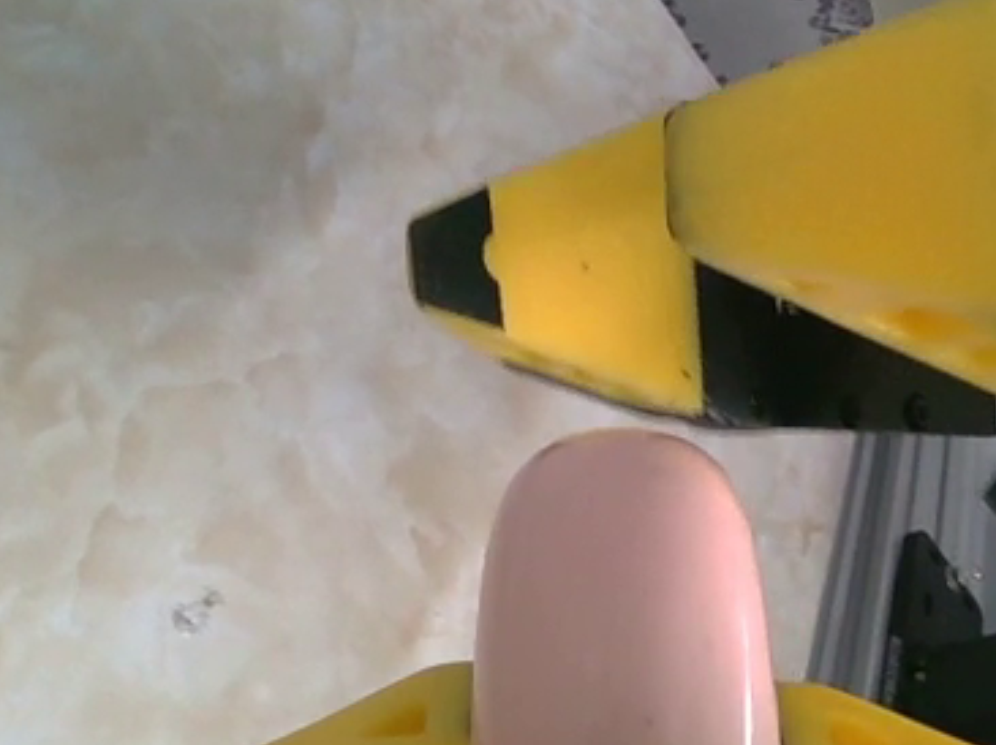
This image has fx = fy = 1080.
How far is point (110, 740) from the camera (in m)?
0.222
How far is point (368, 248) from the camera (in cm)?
33.7
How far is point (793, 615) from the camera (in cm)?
44.6
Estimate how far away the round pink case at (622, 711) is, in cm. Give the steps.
Actual size ≈ 1.9 cm
Edges: (474, 711), (776, 711)
Size in pixels = 776 - 474 = 302 px
Depth = focal length * actual size / size in pixels = 1080 * 1.9 / 302 = 6.8 cm
